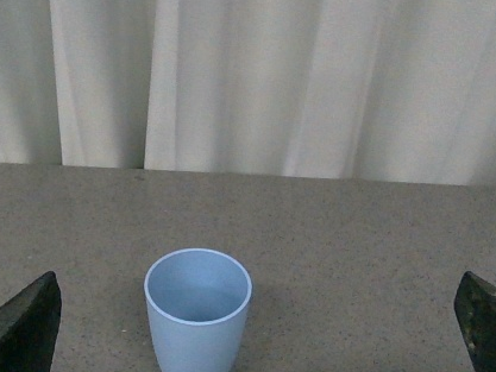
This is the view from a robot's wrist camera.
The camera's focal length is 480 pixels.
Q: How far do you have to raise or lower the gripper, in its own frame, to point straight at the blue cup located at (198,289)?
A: down: 19.9 cm
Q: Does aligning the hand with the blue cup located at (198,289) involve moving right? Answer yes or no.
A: no
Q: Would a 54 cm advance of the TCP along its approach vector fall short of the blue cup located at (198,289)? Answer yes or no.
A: no
